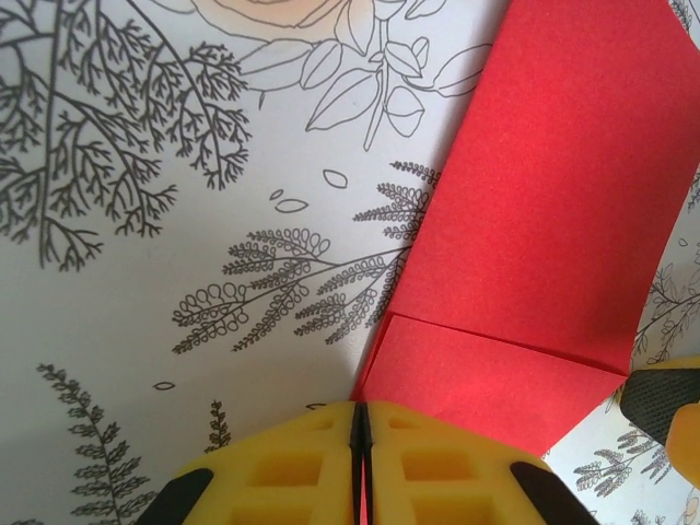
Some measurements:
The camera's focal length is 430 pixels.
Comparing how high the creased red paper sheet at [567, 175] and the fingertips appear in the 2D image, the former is higher.
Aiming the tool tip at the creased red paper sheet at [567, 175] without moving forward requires 5.3 centimeters to the right and 4.4 centimeters up.
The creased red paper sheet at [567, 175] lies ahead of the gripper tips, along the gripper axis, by 4.0 centimeters.
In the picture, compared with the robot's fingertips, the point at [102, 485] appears lower.
